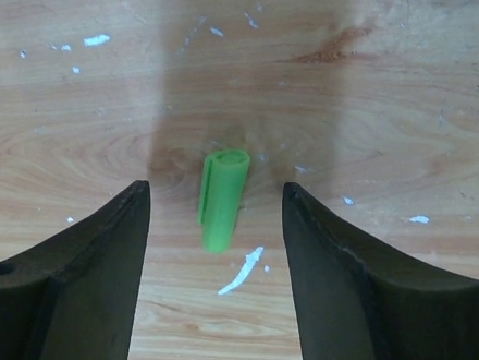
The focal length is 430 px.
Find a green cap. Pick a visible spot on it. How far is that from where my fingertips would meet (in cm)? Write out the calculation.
Where the fingertips would meet: pixel (200, 191), depth ≈ 14.9 cm
Green cap: pixel (225, 170), depth ≈ 13.8 cm
Ahead = object depth - fingertip depth = 13.8 - 14.9 = -1.1 cm
Right of the fingertips ≈ 0.9 cm
Down from the fingertips ≈ -0.8 cm
Distance = sqrt(ahead^2 + right^2 + down^2) = sqrt((-1.1)^2 + 0.9^2 + (-0.8)^2) = 1.6 cm
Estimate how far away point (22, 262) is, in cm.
8.0
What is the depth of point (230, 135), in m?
0.14
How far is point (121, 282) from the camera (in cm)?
10.6
